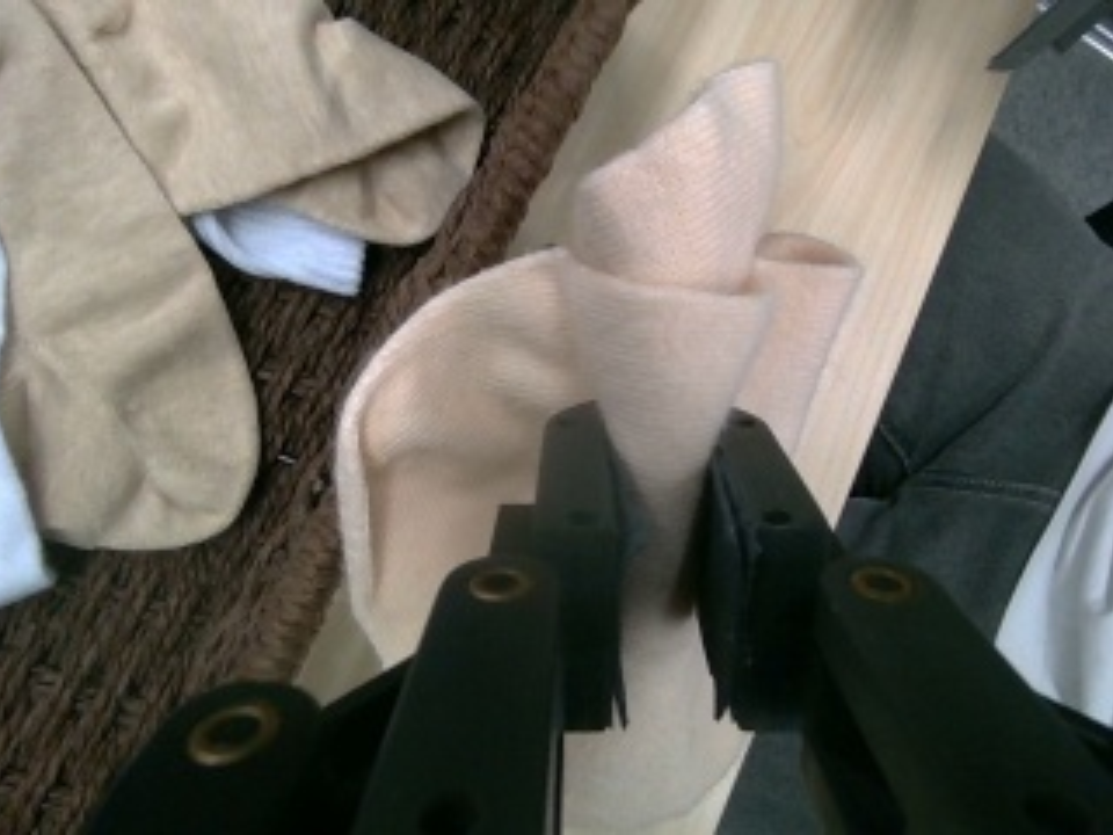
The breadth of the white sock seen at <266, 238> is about 19 millimetres.
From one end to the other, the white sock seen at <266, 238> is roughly 46 millimetres.
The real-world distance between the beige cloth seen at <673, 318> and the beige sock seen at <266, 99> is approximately 161 millimetres.
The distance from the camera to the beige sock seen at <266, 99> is 198 millimetres.
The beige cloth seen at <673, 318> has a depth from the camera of 88 millimetres.
